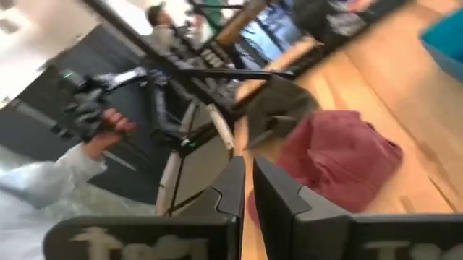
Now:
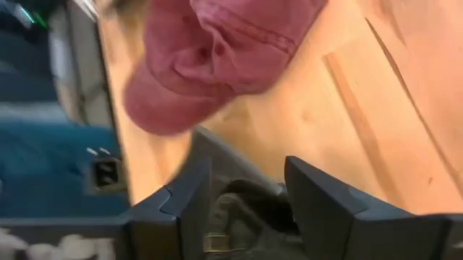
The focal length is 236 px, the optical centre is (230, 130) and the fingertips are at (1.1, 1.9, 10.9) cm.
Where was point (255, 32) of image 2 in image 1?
[351, 175]
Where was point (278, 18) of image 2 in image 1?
[367, 169]
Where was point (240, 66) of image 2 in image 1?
[339, 193]
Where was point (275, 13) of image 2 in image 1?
[365, 166]
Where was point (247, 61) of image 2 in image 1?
[344, 190]
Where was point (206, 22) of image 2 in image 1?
[319, 164]
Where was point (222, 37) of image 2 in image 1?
[329, 175]
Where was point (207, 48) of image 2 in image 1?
[316, 180]
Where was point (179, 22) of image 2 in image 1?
[296, 163]
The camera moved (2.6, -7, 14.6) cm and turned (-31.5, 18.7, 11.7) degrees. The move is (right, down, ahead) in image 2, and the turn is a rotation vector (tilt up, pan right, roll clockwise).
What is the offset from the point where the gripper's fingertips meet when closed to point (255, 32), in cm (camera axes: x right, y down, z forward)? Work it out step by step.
In image 1: (351, 175)
Lens distortion: small
With the camera's turn undone = (351, 175) rotated by (31.5, -18.7, -11.7) degrees = (262, 25)
Shift in x = 262 - 255 = 7 px, too small to triangulate
Depth ~ 20.1 cm
Right of the camera = (x - centre x) * depth / focal length = (255 - 230) * 20.1 / 236 = 2.1 cm
Down from the camera = (y - centre y) * depth / focal length = (32 - 130) * 20.1 / 236 = -8.3 cm
From the fingertips = (right, down, depth) - fingertips = (2.1, -8.3, 20.1) - (1.1, 1.9, 10.9) = (1.0, -10.2, 9.2) cm
Would closing now pinch that exact spot? no
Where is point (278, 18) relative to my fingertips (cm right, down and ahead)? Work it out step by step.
In image 1: (367, 169)
Lens distortion: small
With the camera's turn undone = (367, 169) rotated by (31.5, -18.7, -11.7) degrees = (275, 16)
Shift in x = 275 - 278 = -3 px, too small to triangulate
Depth ~ 19.7 cm
Right of the camera ~ 4.1 cm
Down from the camera ~ -9.5 cm
From the fingertips = (right, down, depth) - fingertips = (4.1, -9.5, 19.7) - (1.1, 1.9, 10.9) = (3.0, -11.4, 8.8) cm
Would closing now pinch that exact spot? no
